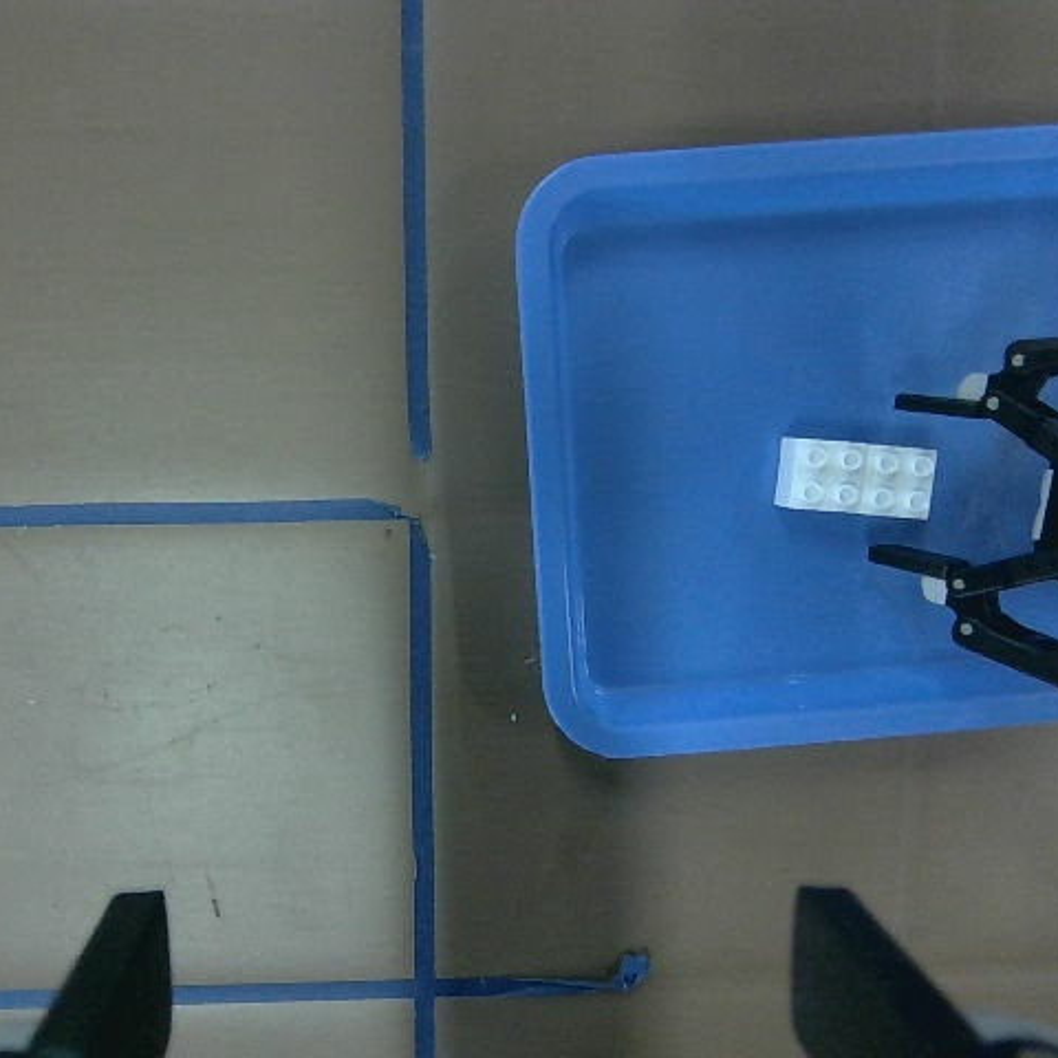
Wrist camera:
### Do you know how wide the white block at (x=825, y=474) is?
Around 0.031 m.

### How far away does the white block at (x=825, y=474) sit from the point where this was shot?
Around 0.465 m.

